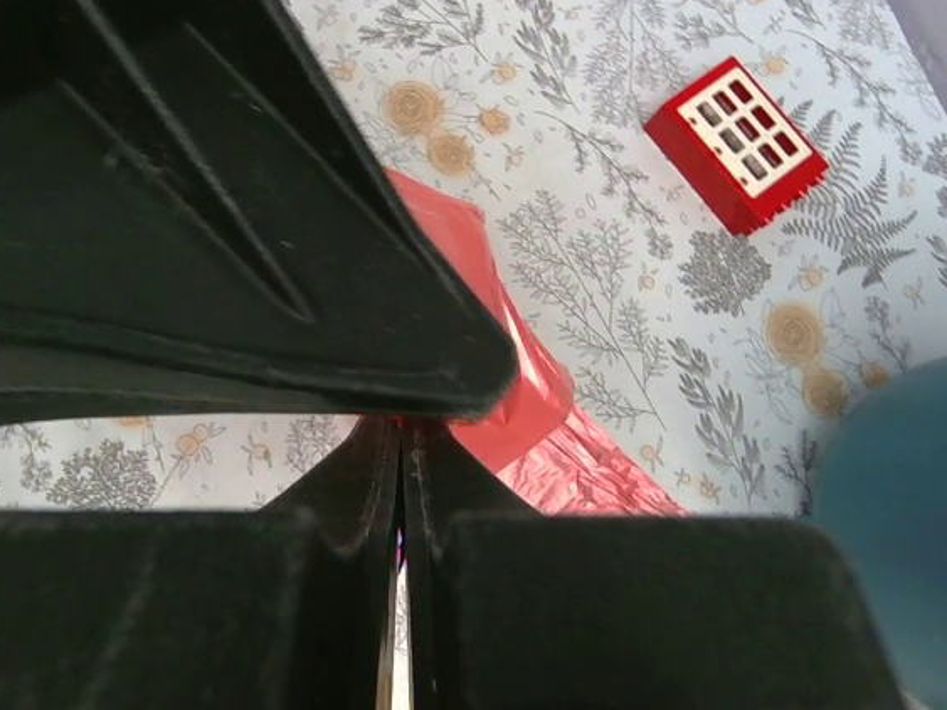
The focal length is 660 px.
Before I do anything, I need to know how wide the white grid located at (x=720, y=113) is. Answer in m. 0.073 m
